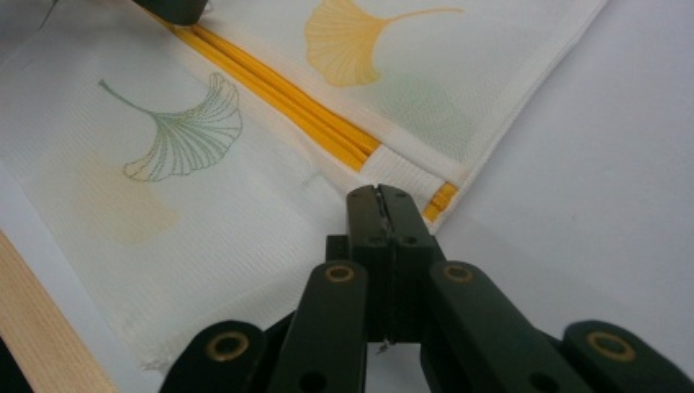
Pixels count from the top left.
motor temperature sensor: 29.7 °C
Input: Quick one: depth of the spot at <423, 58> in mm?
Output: 133
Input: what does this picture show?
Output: it shows a black robot gripper over a white cloth item with leaf patterns and a yellow-orange strip.
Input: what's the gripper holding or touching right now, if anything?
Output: its jaws look closed right by the white fabric, but i can't tell for sure if they're gripping it.
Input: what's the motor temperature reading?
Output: it's 29.7 °c
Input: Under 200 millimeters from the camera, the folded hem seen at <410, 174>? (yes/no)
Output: yes
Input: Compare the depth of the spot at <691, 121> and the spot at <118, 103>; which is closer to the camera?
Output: spot at <691, 121>
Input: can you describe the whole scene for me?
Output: a white fabric piece with ginkgo leaf designs in green and yellow lies on a pale surface, with a yellow-orange zipper-like strip running across it. a black gripper with brass-coloured rings at its joints reaches in from the bottom. there's a bit of light wood in the lower left corner.
